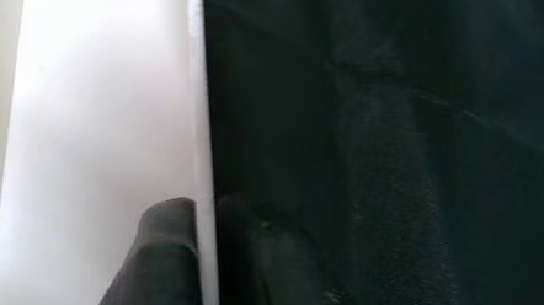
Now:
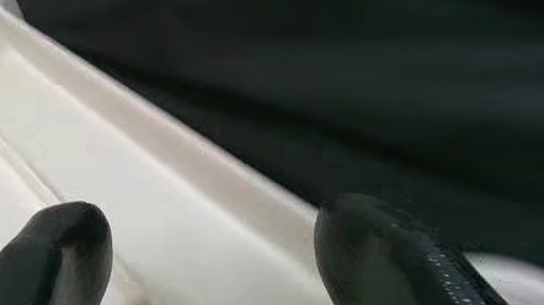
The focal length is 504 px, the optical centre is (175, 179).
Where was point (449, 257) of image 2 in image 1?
on the gripper
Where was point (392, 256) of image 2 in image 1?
on the gripper
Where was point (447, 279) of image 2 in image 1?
on the gripper
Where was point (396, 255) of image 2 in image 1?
on the gripper
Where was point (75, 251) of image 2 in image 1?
on the gripper
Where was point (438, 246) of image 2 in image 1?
on the gripper
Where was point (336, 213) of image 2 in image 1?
on the gripper
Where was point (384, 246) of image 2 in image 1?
on the gripper
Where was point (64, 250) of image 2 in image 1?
on the gripper
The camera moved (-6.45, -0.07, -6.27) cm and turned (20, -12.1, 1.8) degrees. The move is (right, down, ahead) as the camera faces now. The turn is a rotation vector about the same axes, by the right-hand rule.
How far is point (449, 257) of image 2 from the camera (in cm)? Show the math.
Match in image 1: it moves with the camera, so can't triangulate
Estimated depth: about 7.0 cm
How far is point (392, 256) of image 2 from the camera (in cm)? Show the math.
Match in image 1: it moves with the camera, so can't triangulate
Estimated depth: about 7.4 cm
